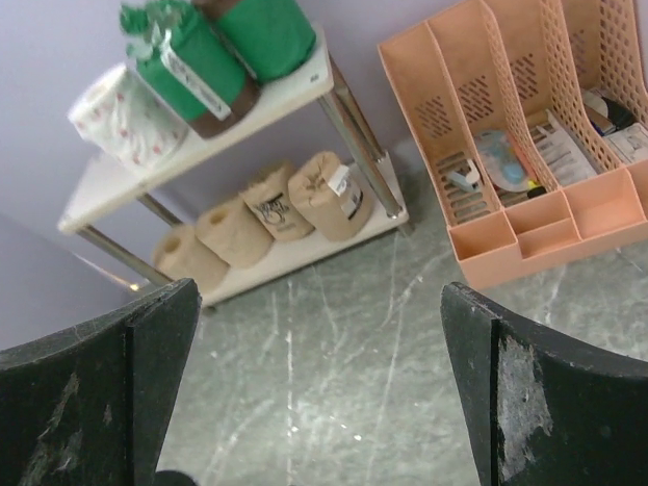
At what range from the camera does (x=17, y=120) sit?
754mm

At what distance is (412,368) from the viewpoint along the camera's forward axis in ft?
2.00

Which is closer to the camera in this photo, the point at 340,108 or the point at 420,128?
the point at 340,108

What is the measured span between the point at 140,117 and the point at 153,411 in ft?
1.79

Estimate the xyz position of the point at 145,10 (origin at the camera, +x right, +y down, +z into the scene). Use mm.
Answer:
(-226, -293, 515)

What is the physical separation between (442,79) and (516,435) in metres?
0.70

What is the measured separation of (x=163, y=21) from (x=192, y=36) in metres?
0.04

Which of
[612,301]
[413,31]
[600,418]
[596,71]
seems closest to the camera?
[600,418]

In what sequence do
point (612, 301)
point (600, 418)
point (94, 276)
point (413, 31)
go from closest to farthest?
point (600, 418)
point (612, 301)
point (413, 31)
point (94, 276)

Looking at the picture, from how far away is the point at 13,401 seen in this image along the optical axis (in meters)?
0.06

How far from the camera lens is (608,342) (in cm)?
50.0

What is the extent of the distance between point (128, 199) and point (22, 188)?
420mm

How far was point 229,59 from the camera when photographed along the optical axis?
53.1 cm

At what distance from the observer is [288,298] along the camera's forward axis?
816 millimetres

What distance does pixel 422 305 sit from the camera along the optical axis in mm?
658

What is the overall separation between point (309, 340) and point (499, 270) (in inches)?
13.54

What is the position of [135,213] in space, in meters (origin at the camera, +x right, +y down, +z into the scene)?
(-0.427, -0.066, 0.936)

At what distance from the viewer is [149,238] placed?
99.7cm

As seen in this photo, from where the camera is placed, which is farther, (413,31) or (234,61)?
(413,31)

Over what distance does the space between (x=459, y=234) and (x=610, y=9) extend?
15.47 inches

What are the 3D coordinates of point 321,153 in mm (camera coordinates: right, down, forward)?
(-3, -151, 690)

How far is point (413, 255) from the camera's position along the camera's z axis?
0.72m

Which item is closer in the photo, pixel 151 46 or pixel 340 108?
pixel 151 46
